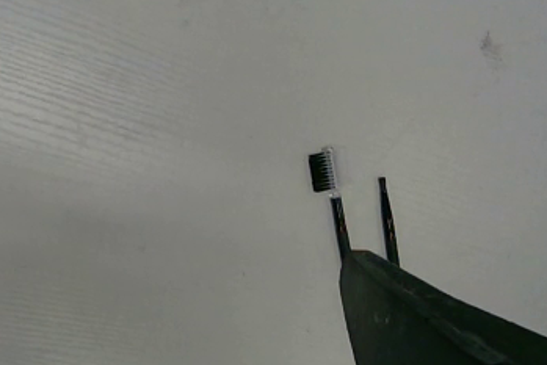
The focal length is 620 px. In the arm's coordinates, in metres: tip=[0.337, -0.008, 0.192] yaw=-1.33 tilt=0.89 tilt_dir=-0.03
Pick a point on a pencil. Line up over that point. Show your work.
Pencil: pixel (386, 215)
Where the gripper would land: (72, 211)
Gap right in the image ≈ 0.186 m
Gap up in the image ≈ -0.006 m
Image right, in the arm's axes = (cos(yaw), sin(yaw)) = (cos(-1.33), sin(-1.33)) = (0.238, -0.971)
Image up, in the arm's axes = (-sin(yaw), cos(yaw)) = (0.971, 0.238)
Move = gap right * image right + gap up * image up = 0.186 * (0.238, -0.971) + (-0.006) * (0.971, 0.238) = (0.038, -0.182) m
New position = tip + move = (0.337, -0.008) + (0.038, -0.182) = (0.375, -0.190) m
Distance to move = sqrt(0.038^2 + (-0.182)^2) = 0.186 m
Lined up before moving (within 0.02 m)? 0.186 >= 0.02, so no
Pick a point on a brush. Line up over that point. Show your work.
Brush: pixel (323, 176)
Where the gripper would land: (72, 211)
Gap right in the image ≈ 0.142 m
Gap up in the image ≈ 0.018 m
Image right, in the arm's axes = (cos(yaw), sin(yaw)) = (cos(-1.33), sin(-1.33)) = (0.238, -0.971)
Image up, in the arm's axes = (-sin(yaw), cos(yaw)) = (0.971, 0.238)
Move = gap right * image right + gap up * image up = 0.142 * (0.238, -0.971) + 0.018 * (0.971, 0.238) = (0.051, -0.134) m
New position = tip + move = (0.337, -0.008) + (0.051, -0.134) = (0.388, -0.142) m
Distance to move = sqrt(0.051^2 + (-0.134)^2) = 0.143 m
Lined up before moving (within 0.02 m)? 0.143 >= 0.02, so no
